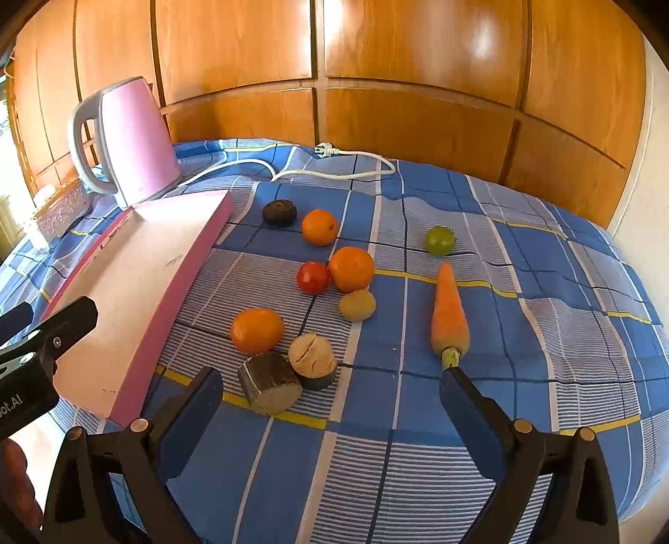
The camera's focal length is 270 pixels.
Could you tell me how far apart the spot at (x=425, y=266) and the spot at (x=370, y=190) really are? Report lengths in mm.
173
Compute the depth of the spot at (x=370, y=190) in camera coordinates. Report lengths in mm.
388
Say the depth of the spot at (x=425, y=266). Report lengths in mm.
268
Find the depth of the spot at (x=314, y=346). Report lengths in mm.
168
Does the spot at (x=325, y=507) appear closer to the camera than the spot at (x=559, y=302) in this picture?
Yes
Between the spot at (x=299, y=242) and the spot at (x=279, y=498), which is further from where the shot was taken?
spot at (x=299, y=242)
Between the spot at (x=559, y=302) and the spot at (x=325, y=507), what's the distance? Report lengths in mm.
302
